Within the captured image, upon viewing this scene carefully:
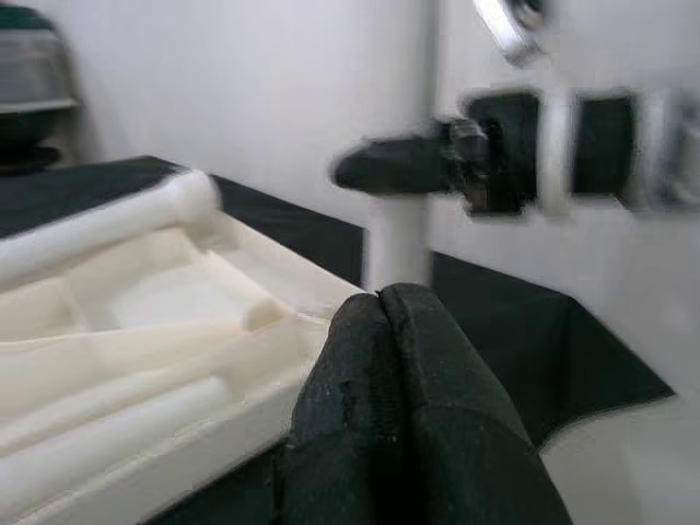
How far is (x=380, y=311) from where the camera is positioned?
8.3 cm

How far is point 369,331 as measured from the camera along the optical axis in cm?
7.4

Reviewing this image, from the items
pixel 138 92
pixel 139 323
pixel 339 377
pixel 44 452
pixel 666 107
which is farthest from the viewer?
pixel 138 92

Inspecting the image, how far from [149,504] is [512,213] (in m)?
0.208

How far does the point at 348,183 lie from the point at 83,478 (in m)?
0.191

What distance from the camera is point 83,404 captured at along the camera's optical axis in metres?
0.260

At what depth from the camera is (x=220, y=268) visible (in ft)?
1.313

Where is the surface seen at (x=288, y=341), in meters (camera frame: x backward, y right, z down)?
(-0.270, -0.039, 0.047)

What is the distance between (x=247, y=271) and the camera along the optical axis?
1.276ft

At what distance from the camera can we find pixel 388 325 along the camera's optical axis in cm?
7.8

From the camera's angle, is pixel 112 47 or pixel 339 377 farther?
pixel 112 47

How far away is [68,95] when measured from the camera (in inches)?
37.66

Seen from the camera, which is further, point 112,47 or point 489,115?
point 112,47

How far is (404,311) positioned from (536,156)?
123mm

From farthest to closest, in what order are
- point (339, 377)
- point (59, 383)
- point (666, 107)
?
1. point (59, 383)
2. point (666, 107)
3. point (339, 377)

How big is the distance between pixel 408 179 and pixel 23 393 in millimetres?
257

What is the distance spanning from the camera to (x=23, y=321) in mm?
337

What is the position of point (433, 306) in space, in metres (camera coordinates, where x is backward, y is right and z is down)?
(-0.081, 0.015, 0.008)

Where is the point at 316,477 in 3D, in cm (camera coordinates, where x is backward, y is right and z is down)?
(-6.0, -0.5, 2.9)

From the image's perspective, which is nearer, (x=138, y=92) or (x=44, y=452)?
(x=44, y=452)

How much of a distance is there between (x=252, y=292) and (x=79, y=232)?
0.172 meters

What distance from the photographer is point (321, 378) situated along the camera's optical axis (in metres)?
0.069

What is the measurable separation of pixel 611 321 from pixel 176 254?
0.391 metres
